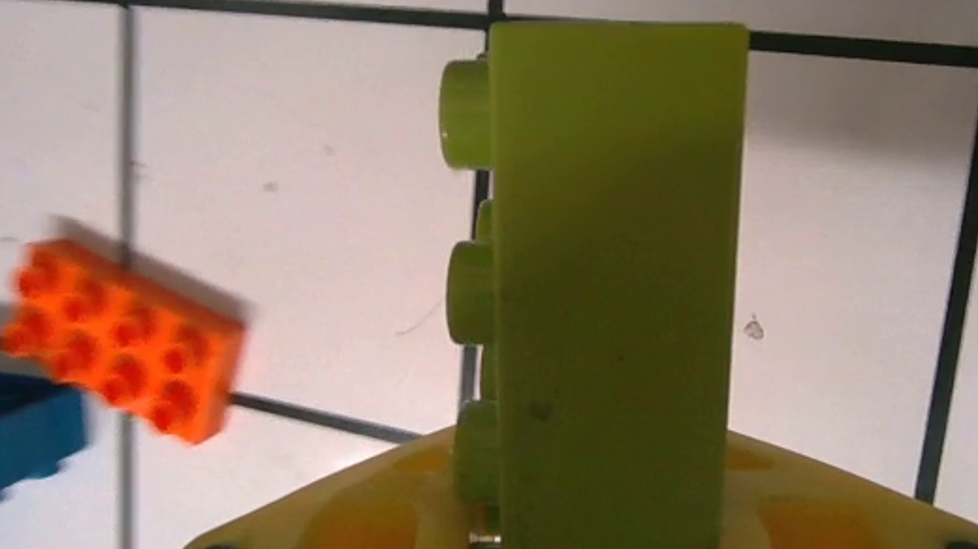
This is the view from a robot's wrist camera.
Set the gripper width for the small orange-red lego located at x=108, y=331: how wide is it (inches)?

1.2 in

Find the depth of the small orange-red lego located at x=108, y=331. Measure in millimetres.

186 mm

